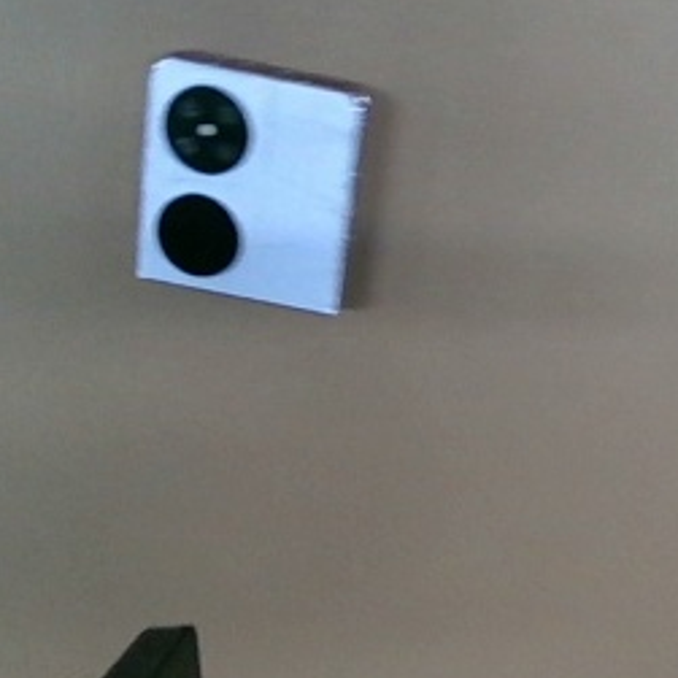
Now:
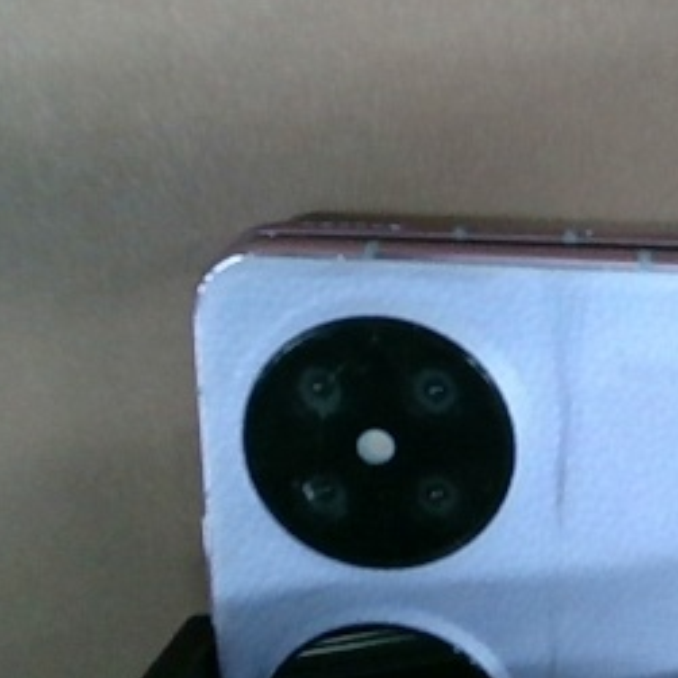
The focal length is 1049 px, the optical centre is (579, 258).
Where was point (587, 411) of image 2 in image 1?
[289, 115]
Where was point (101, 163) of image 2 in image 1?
out of view
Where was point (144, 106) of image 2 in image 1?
out of view
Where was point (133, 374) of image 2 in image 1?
[140, 64]
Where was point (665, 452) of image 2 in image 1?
[312, 135]
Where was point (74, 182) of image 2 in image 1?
out of view
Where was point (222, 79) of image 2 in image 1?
out of view
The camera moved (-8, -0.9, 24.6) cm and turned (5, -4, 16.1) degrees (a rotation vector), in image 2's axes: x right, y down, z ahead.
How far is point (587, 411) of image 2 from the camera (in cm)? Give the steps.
Match in image 1: (289, 115)
Lens distortion: small
Without the rotation = (289, 115) rotated by (-5, 4, -16.1) degrees = (352, 282)
Parallax in x = 352 - 587 = -235 px
Pixels from centre = 352 - 579 = -227 px
Depth = (focal length * move right - pixels from centre * move ahead) / parallax = (1049 * (-8) - (-227) * 24.6) / (-235) = (-8392 - (-5584.2)) / (-235) = -2807.8 / (-235) = 11.9 cm
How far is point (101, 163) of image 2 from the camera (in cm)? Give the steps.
Match in image 1: out of view, so can't triangulate
Depth by eye: about 13.0 cm
